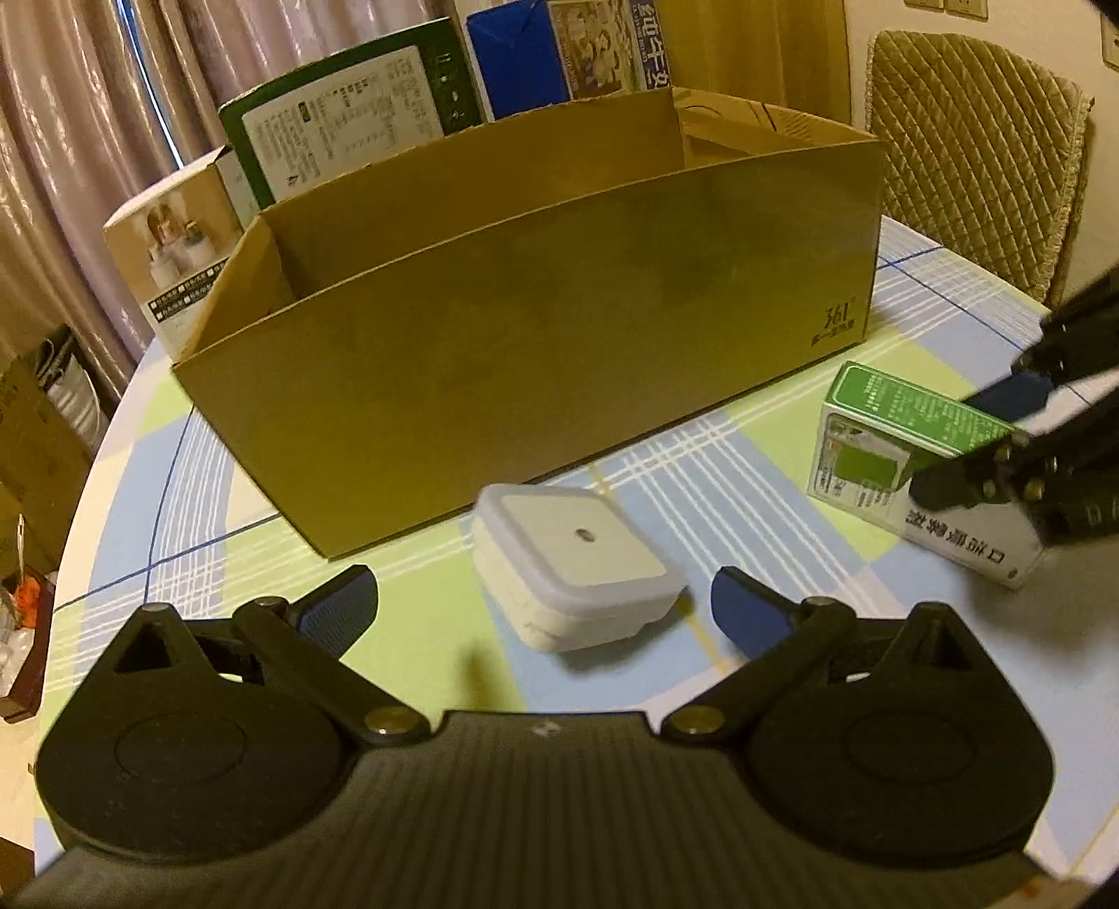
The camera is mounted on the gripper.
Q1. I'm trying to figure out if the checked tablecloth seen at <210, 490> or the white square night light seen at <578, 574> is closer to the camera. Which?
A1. white square night light

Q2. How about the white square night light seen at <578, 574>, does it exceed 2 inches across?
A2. yes

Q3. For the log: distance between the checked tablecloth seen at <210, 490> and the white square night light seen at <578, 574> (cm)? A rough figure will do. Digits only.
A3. 29

